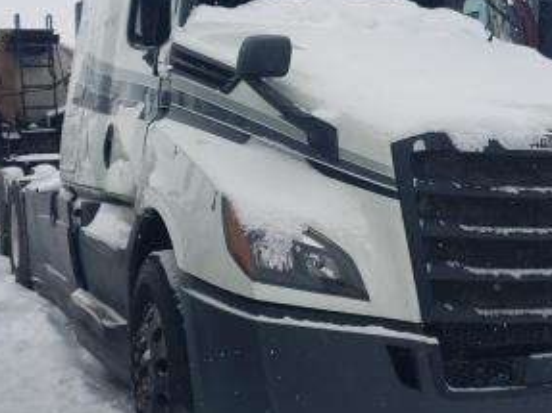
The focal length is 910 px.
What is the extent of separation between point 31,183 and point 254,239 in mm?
5309

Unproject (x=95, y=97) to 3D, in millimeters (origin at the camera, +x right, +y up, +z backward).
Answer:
(-1173, 722, -6092)

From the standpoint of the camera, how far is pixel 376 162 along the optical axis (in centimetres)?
346

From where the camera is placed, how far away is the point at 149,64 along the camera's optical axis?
4.92m

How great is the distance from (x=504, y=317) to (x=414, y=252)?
44 cm

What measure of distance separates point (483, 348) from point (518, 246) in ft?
1.35

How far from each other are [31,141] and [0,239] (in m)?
2.96

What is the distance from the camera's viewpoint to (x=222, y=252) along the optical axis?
3.51 meters

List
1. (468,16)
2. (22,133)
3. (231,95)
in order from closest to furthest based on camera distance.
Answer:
(231,95), (468,16), (22,133)

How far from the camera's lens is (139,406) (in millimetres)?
4180

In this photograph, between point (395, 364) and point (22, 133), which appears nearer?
point (395, 364)

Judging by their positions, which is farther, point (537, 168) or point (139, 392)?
point (139, 392)

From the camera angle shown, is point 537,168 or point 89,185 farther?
point 89,185

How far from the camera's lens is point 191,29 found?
4.58 metres

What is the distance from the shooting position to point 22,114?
48.1 ft

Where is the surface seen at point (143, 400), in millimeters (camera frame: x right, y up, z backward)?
(-566, -835, -4133)

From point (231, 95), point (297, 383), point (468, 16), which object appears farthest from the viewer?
point (468, 16)

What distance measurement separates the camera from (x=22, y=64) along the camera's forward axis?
48.7ft

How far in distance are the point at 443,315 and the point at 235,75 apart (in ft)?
4.78

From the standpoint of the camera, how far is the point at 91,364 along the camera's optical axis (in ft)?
19.7

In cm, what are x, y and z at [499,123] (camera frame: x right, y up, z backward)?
(86, 32, -344)

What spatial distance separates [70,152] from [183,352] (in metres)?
3.25

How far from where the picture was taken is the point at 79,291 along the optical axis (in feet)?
19.2
